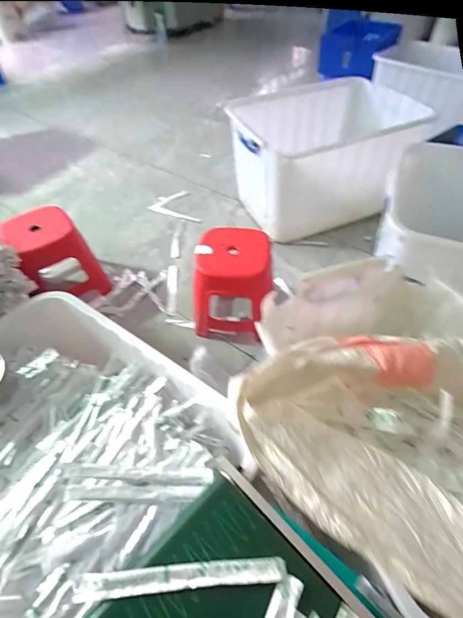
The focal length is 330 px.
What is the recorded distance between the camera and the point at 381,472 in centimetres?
36.3

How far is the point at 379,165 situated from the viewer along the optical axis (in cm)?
139.4

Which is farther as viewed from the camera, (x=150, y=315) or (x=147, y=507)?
(x=150, y=315)

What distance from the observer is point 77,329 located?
920mm

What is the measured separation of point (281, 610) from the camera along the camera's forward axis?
1.476 feet

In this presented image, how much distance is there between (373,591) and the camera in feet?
1.870

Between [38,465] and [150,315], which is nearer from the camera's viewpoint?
[38,465]

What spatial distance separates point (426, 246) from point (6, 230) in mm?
1391

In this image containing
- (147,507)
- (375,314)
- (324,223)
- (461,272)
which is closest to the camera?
(147,507)

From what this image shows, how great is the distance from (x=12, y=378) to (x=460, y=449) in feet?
3.035

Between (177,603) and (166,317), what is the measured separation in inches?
38.40

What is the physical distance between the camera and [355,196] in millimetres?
1487

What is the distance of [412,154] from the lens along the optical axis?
1205 mm

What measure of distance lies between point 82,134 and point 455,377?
2714 mm

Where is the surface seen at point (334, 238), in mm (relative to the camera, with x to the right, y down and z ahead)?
(507, -347, 1634)

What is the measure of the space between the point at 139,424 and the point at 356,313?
0.724m

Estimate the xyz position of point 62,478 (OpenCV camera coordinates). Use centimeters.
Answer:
(-32.3, 32.2, 63.5)

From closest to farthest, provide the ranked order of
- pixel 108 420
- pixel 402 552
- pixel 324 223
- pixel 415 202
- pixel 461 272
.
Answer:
pixel 402 552 < pixel 108 420 < pixel 461 272 < pixel 415 202 < pixel 324 223

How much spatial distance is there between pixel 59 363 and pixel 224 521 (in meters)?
0.578

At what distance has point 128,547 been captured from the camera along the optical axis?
1.969 feet

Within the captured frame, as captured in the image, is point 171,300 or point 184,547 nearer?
point 184,547

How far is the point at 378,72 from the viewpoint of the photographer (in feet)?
6.396

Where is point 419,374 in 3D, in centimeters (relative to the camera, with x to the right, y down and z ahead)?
(26.7, 9.3, 47.3)
